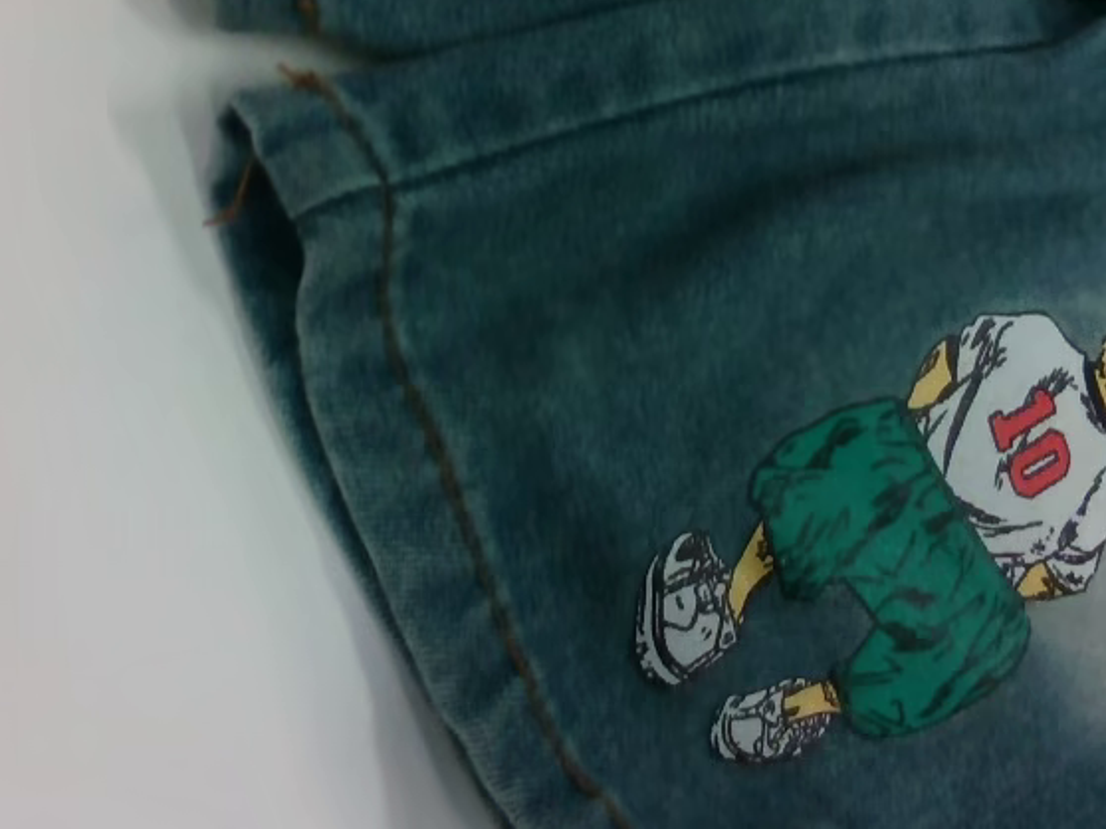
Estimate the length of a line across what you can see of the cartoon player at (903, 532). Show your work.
Real span: about 5.5 cm
Edge pixels: (830, 415), (997, 683)
Span in the image = sqrt((997 - 830)^2 + (683 - 415)^2) = 316 px
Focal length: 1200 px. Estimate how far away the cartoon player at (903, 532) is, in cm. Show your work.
Distance = focal length * real span / span in the image = 1200 * 5.5 / 316 = 20.9 cm
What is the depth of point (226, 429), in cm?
17.0
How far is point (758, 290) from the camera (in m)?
0.21
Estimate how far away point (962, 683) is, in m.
0.21
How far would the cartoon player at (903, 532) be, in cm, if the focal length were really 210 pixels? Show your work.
Distance = focal length * real span / span in the image = 210 * 5.5 / 316 = 3.7 cm
